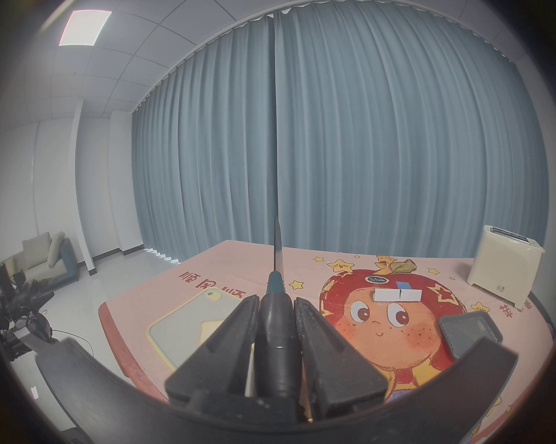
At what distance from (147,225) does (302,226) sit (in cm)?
273.5

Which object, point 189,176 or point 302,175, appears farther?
point 189,176

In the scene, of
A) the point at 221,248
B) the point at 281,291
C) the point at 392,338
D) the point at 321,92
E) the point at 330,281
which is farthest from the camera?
the point at 321,92

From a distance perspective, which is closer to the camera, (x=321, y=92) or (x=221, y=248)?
(x=221, y=248)

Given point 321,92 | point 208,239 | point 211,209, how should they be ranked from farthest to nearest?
1. point 208,239
2. point 211,209
3. point 321,92

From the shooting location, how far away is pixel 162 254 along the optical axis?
7.001 feet

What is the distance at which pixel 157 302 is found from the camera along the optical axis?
279 millimetres

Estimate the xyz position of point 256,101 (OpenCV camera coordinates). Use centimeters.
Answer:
(-16.6, -94.4, 96.5)

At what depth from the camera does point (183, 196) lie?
1.547m

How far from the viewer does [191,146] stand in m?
1.344

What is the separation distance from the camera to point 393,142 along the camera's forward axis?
70.7 centimetres

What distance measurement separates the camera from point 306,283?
1.219 ft

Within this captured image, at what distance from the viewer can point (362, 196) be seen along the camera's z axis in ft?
2.860

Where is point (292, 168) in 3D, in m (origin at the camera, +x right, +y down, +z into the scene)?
(0.104, -0.372, 1.009)

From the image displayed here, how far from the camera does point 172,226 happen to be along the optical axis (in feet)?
5.852

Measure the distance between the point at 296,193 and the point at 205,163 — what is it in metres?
0.961

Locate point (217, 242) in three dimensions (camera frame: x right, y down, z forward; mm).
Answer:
(-628, 211, 1491)

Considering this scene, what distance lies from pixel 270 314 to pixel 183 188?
184.6 cm

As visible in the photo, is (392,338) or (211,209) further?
(211,209)

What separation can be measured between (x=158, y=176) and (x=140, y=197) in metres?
0.915

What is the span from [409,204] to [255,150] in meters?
1.131

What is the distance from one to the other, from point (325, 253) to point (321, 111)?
0.938 m

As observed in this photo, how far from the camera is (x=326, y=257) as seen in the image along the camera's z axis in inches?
19.84
